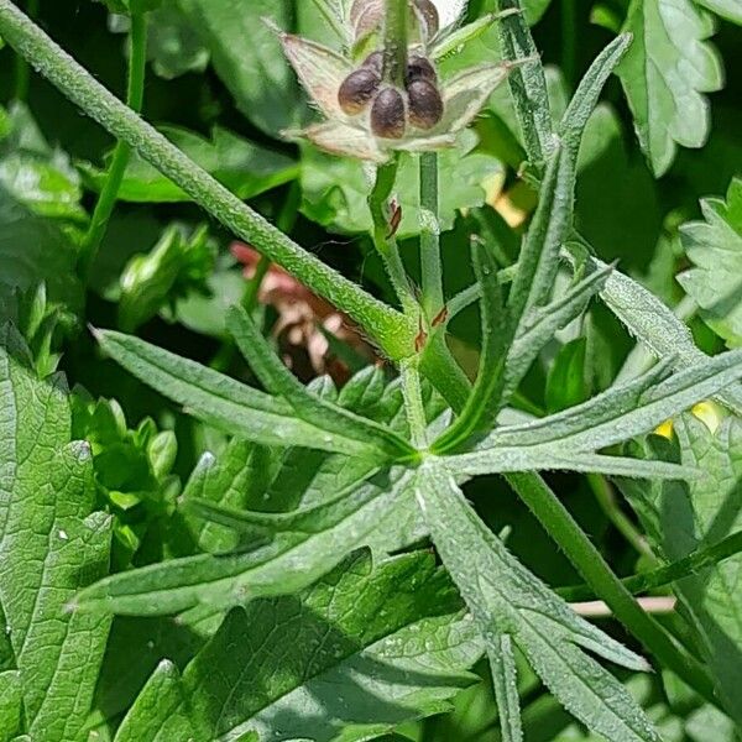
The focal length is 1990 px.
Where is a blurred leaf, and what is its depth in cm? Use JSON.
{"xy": [214, 158], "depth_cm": 15.3}
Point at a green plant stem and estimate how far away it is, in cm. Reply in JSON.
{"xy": [121, 147], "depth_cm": 14.2}
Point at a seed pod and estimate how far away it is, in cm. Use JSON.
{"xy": [388, 114], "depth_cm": 10.2}
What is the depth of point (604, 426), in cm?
10.3
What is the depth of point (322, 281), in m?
0.110
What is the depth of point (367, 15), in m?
0.105
